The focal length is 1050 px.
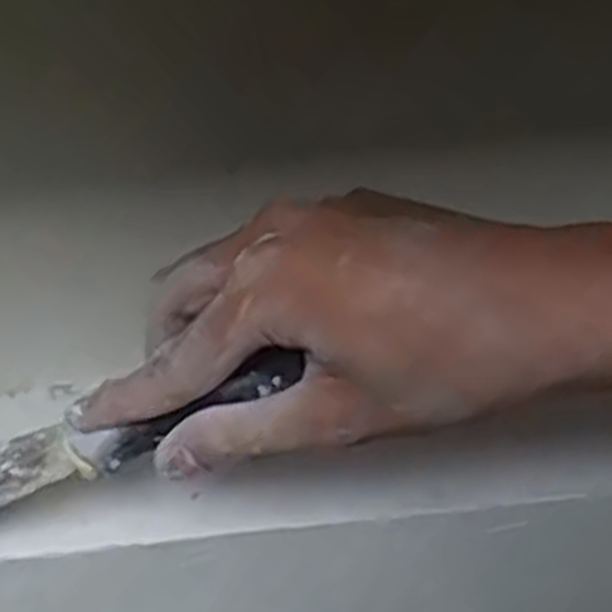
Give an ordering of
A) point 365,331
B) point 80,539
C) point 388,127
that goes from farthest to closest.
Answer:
point 388,127
point 80,539
point 365,331

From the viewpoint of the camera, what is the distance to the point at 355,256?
29.4 cm

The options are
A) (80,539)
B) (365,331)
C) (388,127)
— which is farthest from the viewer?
(388,127)

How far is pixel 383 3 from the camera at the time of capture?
0.356 m

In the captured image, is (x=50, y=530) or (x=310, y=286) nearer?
(x=310, y=286)

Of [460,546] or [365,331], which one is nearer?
[365,331]

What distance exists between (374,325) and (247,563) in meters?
0.124

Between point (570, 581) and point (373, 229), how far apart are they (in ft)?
0.588

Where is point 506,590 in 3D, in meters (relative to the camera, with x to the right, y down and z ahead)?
(0.075, 0.107, 0.398)

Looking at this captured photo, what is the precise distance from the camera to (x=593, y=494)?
36.7 cm

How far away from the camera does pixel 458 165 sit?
1.350 ft

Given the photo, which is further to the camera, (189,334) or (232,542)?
(232,542)

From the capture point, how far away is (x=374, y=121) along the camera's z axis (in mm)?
402

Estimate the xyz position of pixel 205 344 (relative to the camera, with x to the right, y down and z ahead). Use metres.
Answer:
(-0.029, 0.011, 0.302)

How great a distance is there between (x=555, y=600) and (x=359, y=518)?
9.9cm

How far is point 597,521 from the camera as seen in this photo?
1.236ft

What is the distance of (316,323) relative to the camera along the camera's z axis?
0.288 metres

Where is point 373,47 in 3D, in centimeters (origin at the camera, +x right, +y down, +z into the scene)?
(2.3, -8.9, 37.4)

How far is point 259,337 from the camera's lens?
295 mm

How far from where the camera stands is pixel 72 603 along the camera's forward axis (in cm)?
36.5

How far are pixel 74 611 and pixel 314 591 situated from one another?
0.089 m

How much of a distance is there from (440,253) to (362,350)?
34 mm

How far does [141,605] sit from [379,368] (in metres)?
0.148
